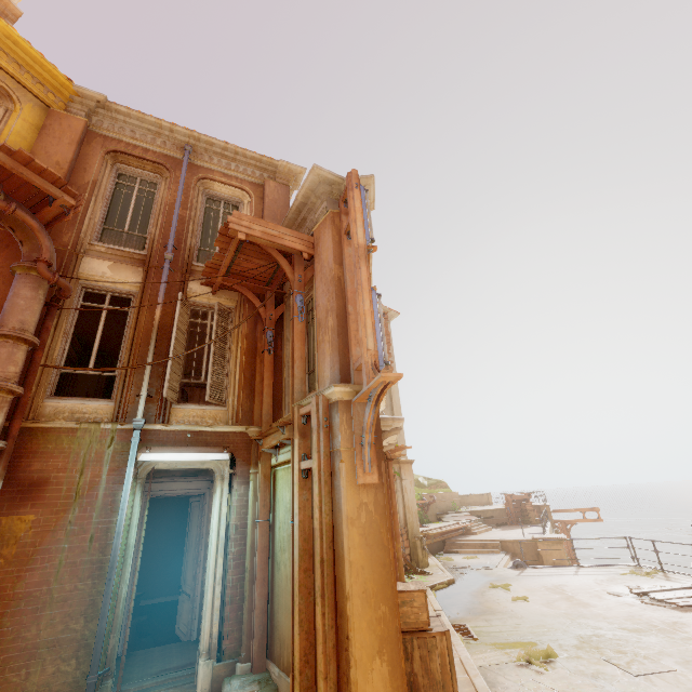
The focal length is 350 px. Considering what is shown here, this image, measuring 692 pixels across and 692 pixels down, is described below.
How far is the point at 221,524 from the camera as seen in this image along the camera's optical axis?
7.04 meters

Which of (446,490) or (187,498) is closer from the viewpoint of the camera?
(187,498)

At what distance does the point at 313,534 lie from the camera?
5230 mm

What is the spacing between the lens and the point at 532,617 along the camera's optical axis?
9.00 meters

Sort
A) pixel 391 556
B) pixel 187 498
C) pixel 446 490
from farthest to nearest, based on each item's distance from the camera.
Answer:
pixel 446 490
pixel 187 498
pixel 391 556

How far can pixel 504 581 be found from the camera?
1277cm

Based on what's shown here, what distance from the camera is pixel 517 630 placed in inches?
324

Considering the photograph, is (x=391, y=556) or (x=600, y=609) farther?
(x=600, y=609)

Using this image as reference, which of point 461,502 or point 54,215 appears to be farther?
point 461,502

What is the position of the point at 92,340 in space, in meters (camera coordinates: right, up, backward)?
(-8.62, 0.20, -11.76)

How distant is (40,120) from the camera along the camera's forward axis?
8.37 metres

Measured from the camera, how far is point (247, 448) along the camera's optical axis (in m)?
7.62

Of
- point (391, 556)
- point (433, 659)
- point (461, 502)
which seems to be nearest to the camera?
point (391, 556)

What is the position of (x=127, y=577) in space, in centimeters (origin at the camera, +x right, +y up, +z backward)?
(-395, -419, -625)

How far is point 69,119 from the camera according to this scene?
8758 millimetres

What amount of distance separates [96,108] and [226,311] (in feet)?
21.1

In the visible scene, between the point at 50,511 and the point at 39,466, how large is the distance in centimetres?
80

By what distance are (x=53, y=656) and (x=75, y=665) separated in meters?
0.34

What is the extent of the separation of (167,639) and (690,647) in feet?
49.3

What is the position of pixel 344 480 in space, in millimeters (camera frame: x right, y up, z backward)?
(-23, -1912, -4914)

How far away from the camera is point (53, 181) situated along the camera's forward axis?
21.6ft

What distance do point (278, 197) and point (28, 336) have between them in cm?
737

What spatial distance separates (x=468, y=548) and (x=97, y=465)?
1955 cm
